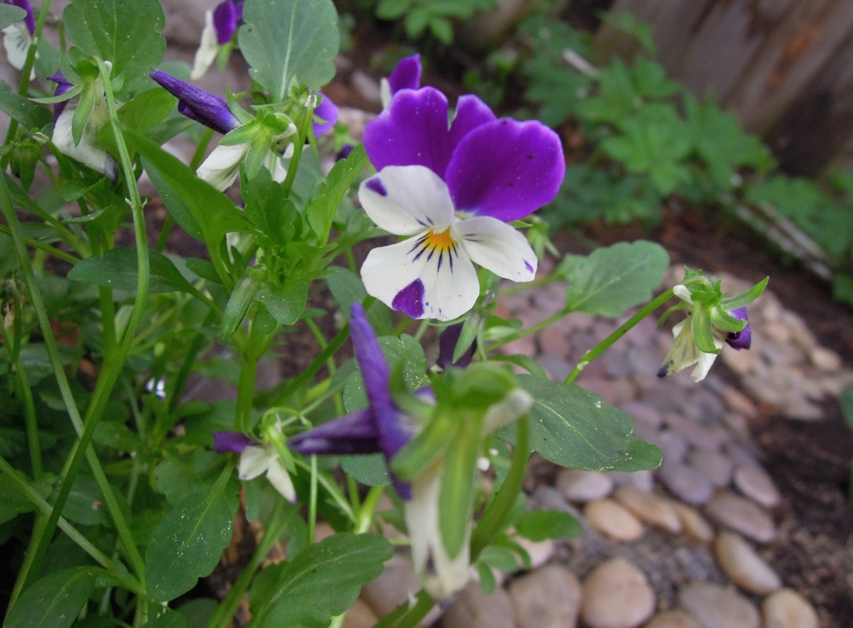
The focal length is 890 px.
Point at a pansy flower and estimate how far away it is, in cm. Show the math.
Location: (390, 442)
Opposite edges: (354, 306), (462, 586)
Apparent span = √((462 − 354)² + (586 − 306)²) = 300 px
Physical span ≈ 3.6 cm
Distance from the camera = focal length × physical span / apparent span = 890 × 3.6 / 300 = 10.7 cm
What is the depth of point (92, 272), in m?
0.15
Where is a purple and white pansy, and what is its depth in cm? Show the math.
Location: (453, 198)
Opposite edges: (417, 316), (481, 100)
Apparent span = √((481 − 417)² + (316 − 100)²) = 225 px
Physical span ≈ 3.5 cm
Distance from the camera = focal length × physical span / apparent span = 890 × 3.5 / 225 = 13.8 cm
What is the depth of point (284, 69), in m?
0.17
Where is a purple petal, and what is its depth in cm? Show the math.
Location: (506, 169)
Opposite edges: (448, 186), (562, 152)
Apparent span = √((562 − 448)² + (186 − 152)²) = 119 px
Physical span ≈ 1.8 cm
Distance from the camera = focal length × physical span / apparent span = 890 × 1.8 / 119 = 13.5 cm
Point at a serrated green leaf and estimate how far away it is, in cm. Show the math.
Location: (582, 429)
Opposite edges: (519, 382), (658, 465)
Apparent span = √((658 − 519)² + (465 − 382)²) = 162 px
Physical span ≈ 2.7 cm
Distance from the camera = focal length × physical span / apparent span = 890 × 2.7 / 162 = 14.8 cm
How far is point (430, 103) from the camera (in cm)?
13.7
